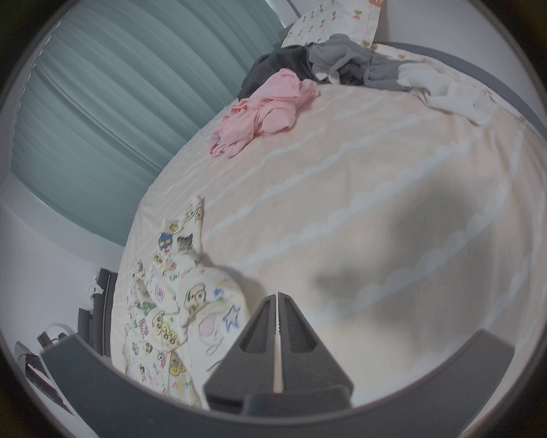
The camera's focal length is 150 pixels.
which farther the surface at (201, 271) or the surface at (277, 111): the surface at (277, 111)
the surface at (273, 206) to the surface at (282, 128) straight line: 176 millimeters
the surface at (282, 128) depth: 261 millimeters
the surface at (378, 137) depth from viewpoint: 149 millimeters
the surface at (273, 206) distance from viewpoint: 191 millimeters
farther from lens, the surface at (374, 260) or the surface at (160, 162): the surface at (160, 162)
